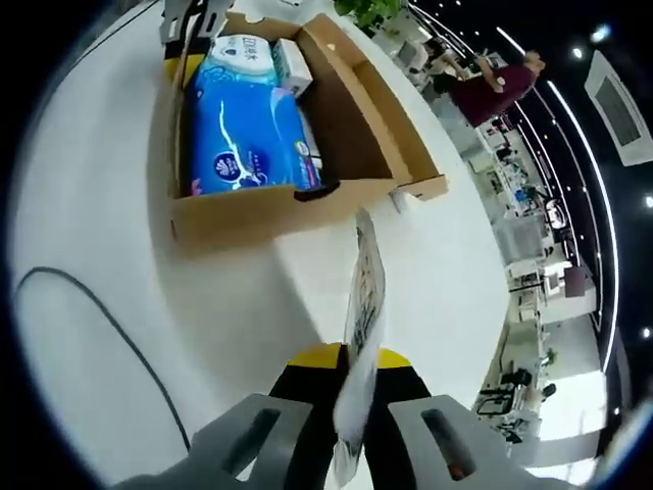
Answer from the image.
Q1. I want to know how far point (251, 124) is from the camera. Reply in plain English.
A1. Roughly 129 mm.

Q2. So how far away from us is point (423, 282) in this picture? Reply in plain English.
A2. Roughly 292 mm from the viewpoint.

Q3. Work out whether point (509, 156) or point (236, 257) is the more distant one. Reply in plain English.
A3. That's point (509, 156).

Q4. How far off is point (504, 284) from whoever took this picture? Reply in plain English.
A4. Close to 641 mm.

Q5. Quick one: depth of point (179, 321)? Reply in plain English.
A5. Looks like 118 mm.

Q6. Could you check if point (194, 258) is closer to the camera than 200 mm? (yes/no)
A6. yes

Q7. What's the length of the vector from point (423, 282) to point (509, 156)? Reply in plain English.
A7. I get 5226 mm.

